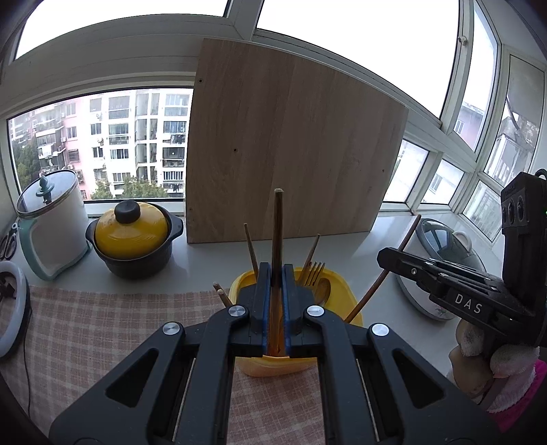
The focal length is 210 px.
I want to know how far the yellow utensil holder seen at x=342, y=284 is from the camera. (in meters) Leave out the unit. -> 0.249
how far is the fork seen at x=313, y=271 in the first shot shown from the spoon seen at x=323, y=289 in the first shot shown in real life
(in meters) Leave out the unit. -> 0.034
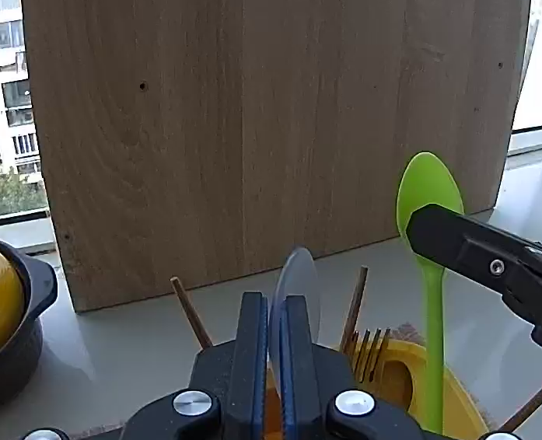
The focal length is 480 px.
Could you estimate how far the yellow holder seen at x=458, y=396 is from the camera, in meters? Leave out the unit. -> 0.224
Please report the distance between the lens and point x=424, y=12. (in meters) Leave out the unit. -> 0.431
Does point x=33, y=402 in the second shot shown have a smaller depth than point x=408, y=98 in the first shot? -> Yes
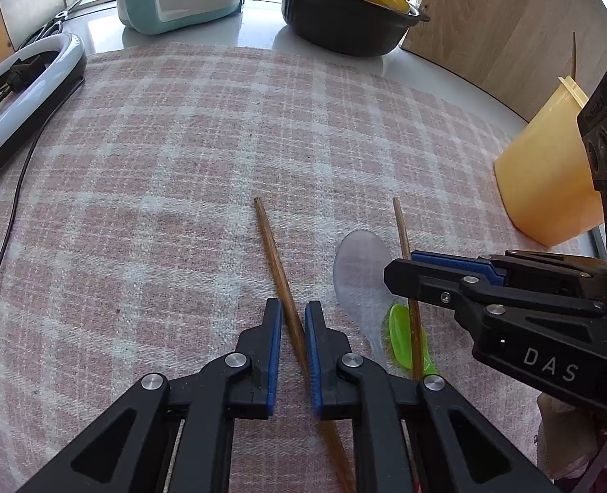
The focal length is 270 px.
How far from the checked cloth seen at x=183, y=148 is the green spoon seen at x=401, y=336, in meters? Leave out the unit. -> 0.167
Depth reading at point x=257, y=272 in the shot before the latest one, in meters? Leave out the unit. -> 0.499
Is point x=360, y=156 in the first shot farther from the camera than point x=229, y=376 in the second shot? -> Yes
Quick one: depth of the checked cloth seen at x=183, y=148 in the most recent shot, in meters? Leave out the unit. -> 0.147
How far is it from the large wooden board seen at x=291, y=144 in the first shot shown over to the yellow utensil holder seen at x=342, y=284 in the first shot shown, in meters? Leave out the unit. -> 0.283
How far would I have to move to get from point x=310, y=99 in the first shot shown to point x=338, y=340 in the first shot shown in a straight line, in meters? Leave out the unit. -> 0.414
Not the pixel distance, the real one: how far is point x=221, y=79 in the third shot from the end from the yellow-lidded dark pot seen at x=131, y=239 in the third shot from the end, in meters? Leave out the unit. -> 0.304
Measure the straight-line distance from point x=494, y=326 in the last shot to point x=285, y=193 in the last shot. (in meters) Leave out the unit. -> 0.124
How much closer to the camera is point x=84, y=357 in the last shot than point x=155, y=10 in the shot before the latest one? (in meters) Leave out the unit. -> 0.239
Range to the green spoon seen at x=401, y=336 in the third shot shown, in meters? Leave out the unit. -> 0.131
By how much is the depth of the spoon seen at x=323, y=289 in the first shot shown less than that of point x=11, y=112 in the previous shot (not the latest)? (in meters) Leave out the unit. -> 0.169
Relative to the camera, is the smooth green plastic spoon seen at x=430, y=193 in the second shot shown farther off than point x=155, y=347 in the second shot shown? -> No
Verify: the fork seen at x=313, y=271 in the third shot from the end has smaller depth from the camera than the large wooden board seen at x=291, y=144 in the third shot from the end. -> Yes
